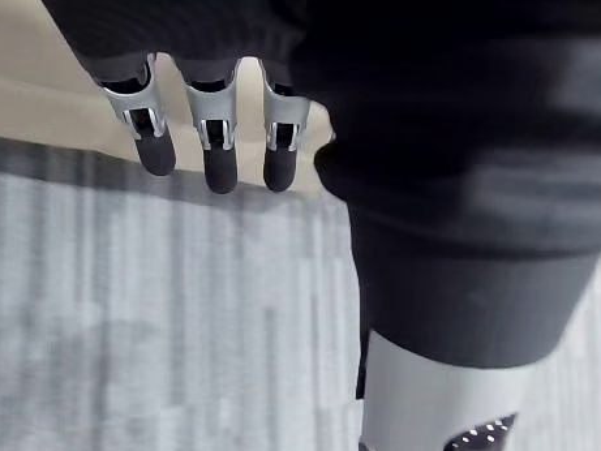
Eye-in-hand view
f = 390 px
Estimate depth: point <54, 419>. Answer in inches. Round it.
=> Point <54, 419> is at a depth of 19 in.
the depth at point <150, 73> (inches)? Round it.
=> Seen from the camera, point <150, 73> lies at a depth of 5 in.
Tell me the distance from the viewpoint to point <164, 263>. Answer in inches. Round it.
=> From the viewpoint of this photo, point <164, 263> is 24 in away.
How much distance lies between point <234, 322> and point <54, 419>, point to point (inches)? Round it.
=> Point <234, 322> and point <54, 419> sit about 11 in from each other.
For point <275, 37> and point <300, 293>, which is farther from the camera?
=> From the camera's viewpoint, the farther of point <275, 37> and point <300, 293> is point <300, 293>.
